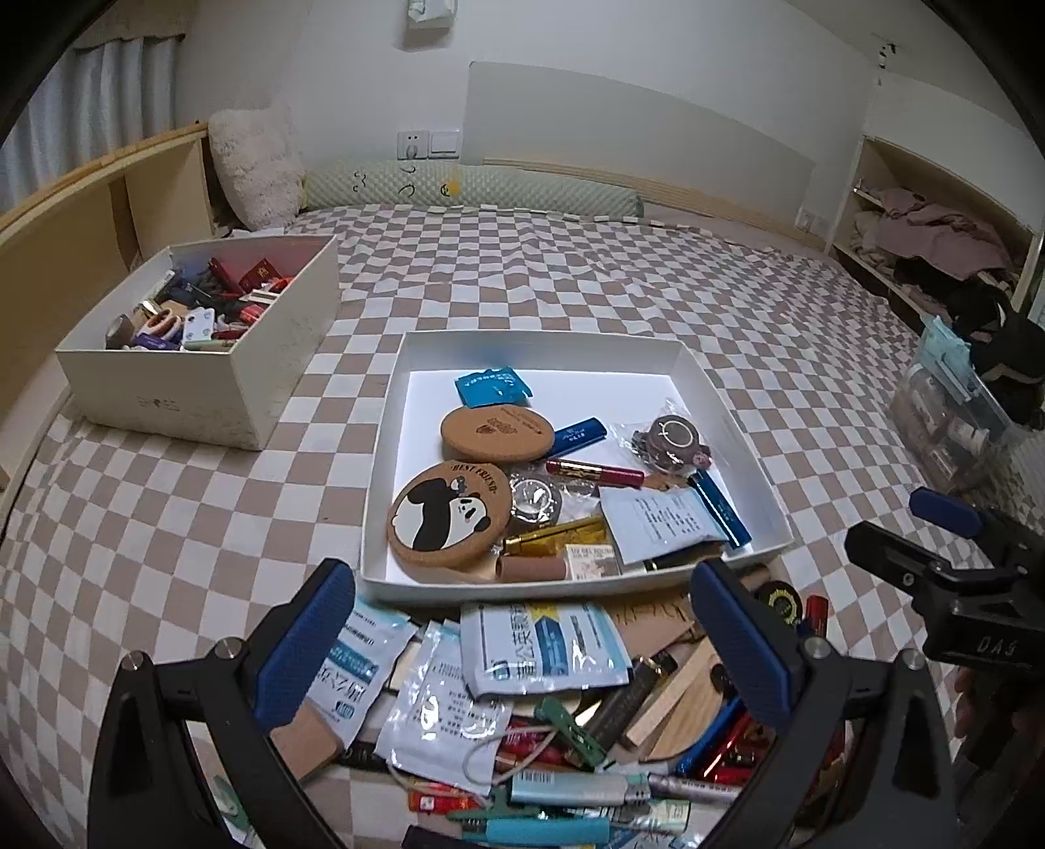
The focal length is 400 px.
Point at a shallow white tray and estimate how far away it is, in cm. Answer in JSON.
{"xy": [386, 451], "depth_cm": 30.8}
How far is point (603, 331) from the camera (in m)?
0.507
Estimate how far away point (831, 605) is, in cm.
26.0
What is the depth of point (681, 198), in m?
0.997
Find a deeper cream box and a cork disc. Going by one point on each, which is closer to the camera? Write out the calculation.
Deeper cream box: at (196, 366), depth: about 24.5 cm
Cork disc: at (497, 430), depth: about 33.7 cm
Depths: 24.5 < 33.7
Closer: deeper cream box
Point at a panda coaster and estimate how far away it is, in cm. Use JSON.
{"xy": [449, 518], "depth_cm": 27.5}
